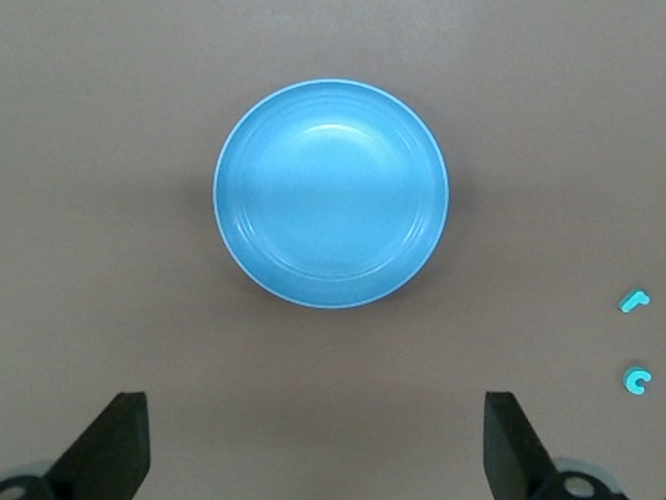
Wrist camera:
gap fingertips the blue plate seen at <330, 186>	339 millimetres
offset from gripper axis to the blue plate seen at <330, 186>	left by 10 millimetres / up by 35 millimetres
